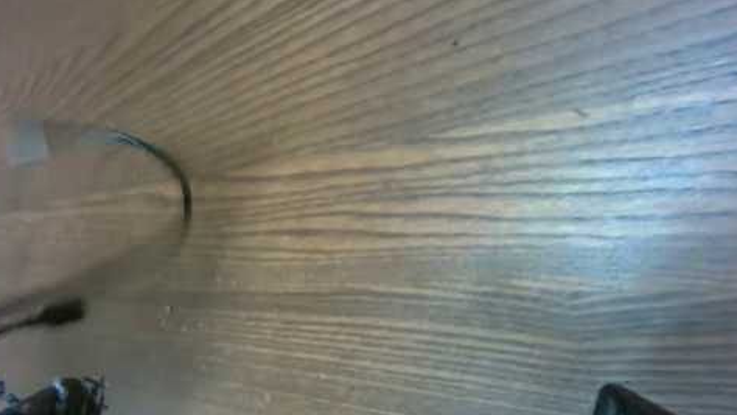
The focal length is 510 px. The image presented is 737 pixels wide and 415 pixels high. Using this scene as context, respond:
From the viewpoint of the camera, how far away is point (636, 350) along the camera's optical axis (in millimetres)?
191

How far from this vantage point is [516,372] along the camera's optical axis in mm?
213

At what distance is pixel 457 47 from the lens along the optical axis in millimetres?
234

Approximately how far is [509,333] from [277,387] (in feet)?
0.45

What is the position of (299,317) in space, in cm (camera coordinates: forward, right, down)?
(27.4, -3.8, 6.1)

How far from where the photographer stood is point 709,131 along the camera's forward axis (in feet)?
0.60

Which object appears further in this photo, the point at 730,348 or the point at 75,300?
the point at 75,300

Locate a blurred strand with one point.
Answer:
(185,198)

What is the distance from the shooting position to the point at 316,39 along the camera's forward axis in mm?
276

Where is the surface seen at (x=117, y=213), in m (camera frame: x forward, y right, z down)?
(0.364, -0.185, 0.005)

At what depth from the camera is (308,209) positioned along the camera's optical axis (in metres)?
0.27

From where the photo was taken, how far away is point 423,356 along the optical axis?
0.772 feet

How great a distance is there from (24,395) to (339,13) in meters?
0.43

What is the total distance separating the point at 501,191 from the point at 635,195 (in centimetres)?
5.1

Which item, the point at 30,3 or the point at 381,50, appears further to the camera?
the point at 30,3

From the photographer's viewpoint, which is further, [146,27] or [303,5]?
[146,27]

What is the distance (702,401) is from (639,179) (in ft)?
0.27

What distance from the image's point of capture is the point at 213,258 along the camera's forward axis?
310 mm
